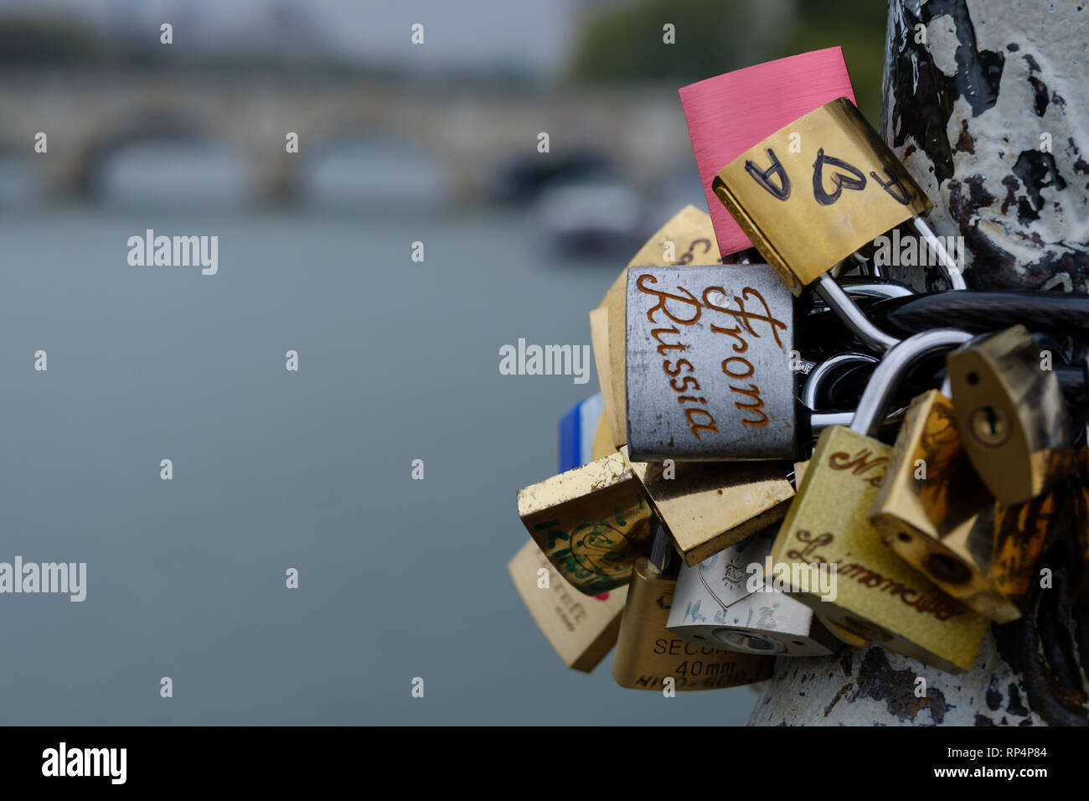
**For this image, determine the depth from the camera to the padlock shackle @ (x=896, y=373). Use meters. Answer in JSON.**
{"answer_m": 0.315}

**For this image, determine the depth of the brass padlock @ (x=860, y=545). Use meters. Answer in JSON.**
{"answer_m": 0.304}

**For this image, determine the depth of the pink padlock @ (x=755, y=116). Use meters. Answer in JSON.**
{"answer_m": 0.359}

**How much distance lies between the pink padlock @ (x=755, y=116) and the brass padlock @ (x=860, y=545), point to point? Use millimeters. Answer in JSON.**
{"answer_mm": 108}

